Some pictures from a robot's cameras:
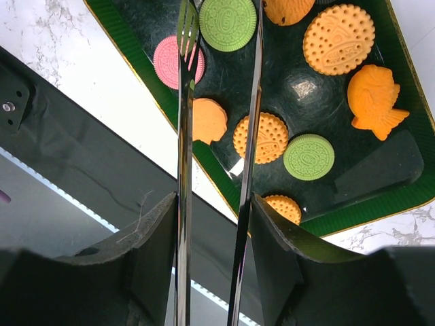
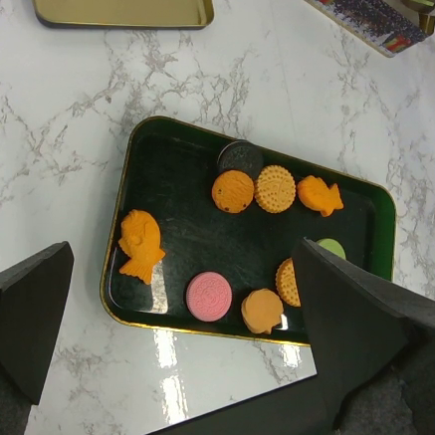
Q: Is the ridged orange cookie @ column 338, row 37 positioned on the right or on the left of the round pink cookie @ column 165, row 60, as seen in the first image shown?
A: right
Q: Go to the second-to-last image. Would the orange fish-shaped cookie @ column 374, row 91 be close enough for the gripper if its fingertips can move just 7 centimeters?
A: no
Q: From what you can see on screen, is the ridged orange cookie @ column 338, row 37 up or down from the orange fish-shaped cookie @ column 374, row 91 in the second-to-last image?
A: up
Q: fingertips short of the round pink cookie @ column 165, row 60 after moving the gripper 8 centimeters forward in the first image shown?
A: yes
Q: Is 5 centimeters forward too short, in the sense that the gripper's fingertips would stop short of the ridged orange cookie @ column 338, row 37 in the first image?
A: yes
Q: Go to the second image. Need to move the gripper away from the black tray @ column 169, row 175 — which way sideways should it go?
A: right
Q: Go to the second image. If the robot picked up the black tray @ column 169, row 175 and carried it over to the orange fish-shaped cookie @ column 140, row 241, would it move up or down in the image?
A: down
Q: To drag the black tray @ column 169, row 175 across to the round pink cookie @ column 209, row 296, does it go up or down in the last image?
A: down
